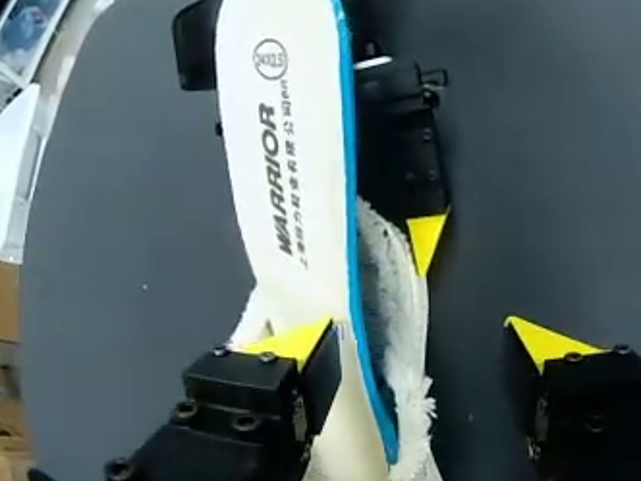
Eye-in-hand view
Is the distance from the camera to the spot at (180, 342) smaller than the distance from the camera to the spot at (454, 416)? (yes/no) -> No
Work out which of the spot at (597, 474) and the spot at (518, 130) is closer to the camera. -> spot at (597, 474)
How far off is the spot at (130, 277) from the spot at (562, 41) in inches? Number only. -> 14.8
